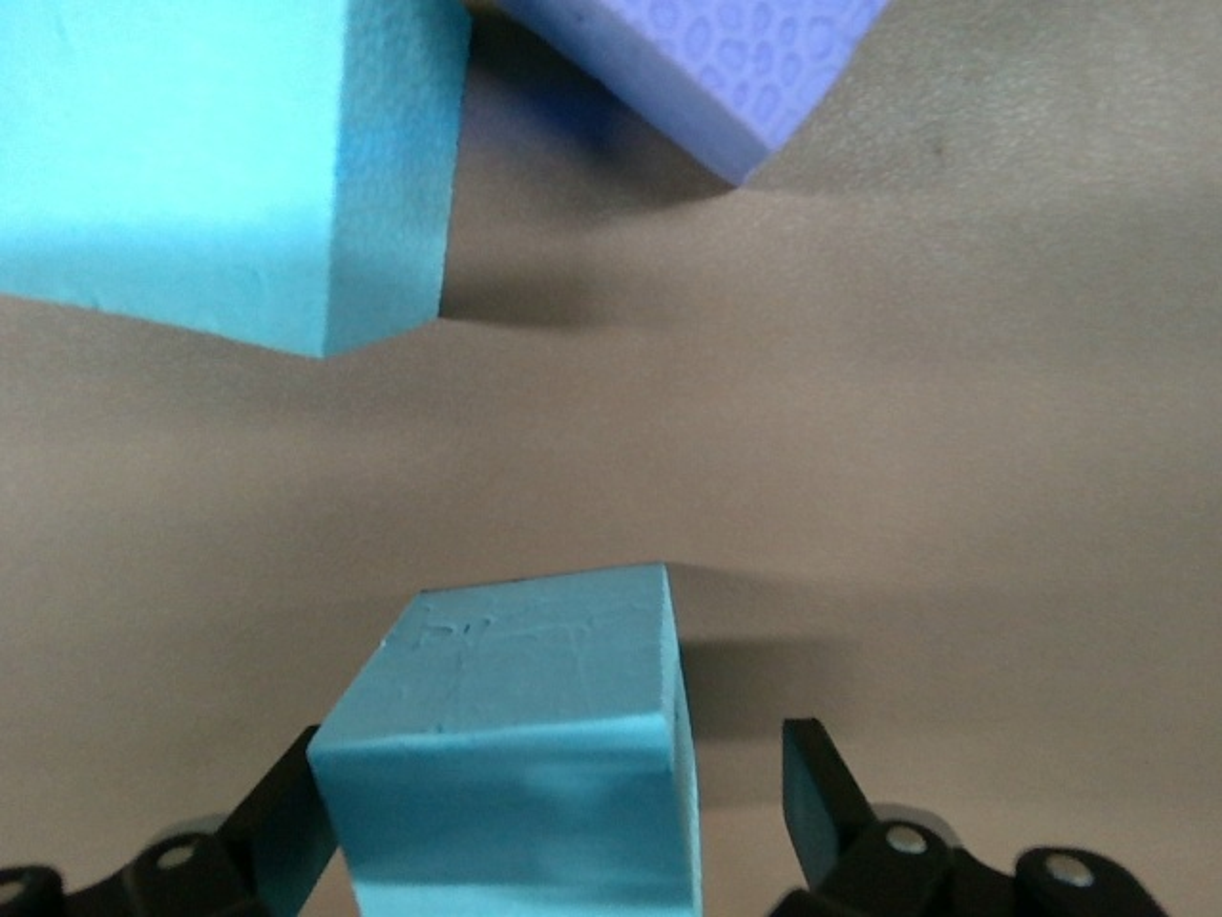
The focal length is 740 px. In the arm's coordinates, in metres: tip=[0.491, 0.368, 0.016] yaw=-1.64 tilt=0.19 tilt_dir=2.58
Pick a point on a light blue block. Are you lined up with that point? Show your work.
Light blue block: at (518, 767)
Going straight down, the gripper lands at: (566, 730)
Gap right in the picture ≈ -0.001 m
Gap up in the picture ≈ 0.025 m (as if seen from straight overhead; perspective puts the point's pixel below the landing spot)
Picture right, in the arm's axes = (cos(yaw), sin(yaw)) = (cos(-1.64), sin(-1.64)) = (-0.069, -0.998)
Picture up, in the arm's axes = (-sin(yaw), cos(yaw)) = (0.998, -0.069)
Move = gap right · picture right + gap up · picture up = -0.001 · (-0.069, -0.998) + 0.025 · (0.998, -0.069) = (0.025, -0.001) m
Goal = tip + move = (0.491, 0.368) + (0.025, -0.001) = (0.516, 0.367) m
Distance to move = √(0.025² + (-0.001)²) = 0.025 m
Lined up (within 0.02 m)? 0.025 ≥ 0.02, so no
